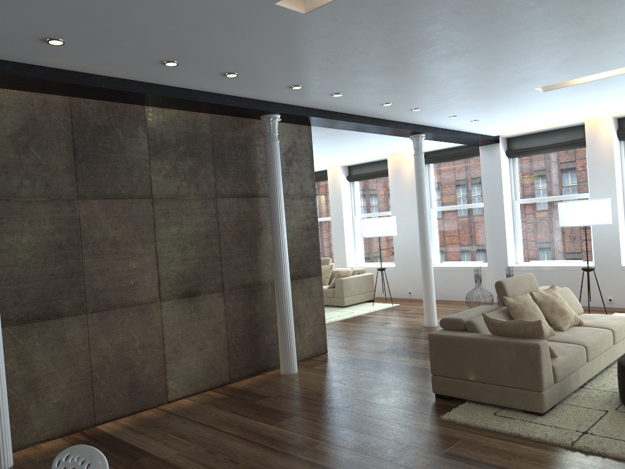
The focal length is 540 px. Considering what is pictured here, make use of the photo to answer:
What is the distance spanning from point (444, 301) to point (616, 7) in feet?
24.2

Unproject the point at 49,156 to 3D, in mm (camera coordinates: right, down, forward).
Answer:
(-2232, -665, 4588)

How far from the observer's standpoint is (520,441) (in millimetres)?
3801

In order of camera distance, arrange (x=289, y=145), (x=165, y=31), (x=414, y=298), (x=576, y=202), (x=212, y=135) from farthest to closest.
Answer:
(x=414, y=298)
(x=576, y=202)
(x=289, y=145)
(x=212, y=135)
(x=165, y=31)

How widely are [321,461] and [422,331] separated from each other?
4.43m

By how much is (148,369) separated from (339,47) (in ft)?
11.1

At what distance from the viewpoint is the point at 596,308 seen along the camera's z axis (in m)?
8.70

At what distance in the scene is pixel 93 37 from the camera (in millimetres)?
3671

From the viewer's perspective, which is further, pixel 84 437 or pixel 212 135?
pixel 212 135

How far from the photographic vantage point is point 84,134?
4.81m

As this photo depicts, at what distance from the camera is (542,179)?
9568 millimetres

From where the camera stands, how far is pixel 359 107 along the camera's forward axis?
21.1 ft

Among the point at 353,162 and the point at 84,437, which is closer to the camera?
the point at 84,437

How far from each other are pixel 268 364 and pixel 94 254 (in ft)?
7.82

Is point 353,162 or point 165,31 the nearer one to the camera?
point 165,31

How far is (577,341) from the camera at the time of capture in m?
5.00

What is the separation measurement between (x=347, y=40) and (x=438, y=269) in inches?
288

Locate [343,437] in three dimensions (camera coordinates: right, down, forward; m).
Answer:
(0.23, 1.54, 4.11)

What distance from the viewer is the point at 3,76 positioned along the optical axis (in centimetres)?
402

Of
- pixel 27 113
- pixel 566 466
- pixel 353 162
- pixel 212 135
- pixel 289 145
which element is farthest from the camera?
pixel 353 162

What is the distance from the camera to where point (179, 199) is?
5.47 metres

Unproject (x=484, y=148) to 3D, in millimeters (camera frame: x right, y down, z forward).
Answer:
(3146, -1570, 9911)

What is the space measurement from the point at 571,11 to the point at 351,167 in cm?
872
